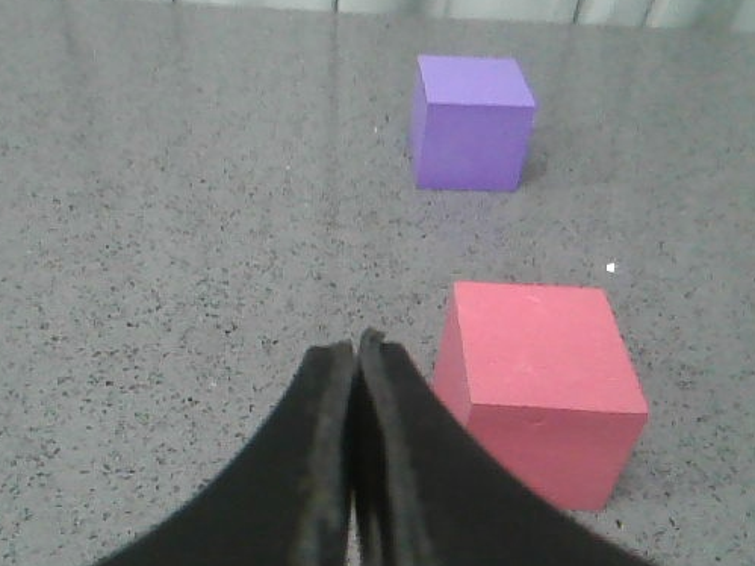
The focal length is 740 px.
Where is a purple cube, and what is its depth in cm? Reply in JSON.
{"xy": [475, 105], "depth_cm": 40.8}
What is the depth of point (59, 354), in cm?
32.8
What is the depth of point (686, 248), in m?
0.411
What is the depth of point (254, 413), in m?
0.308
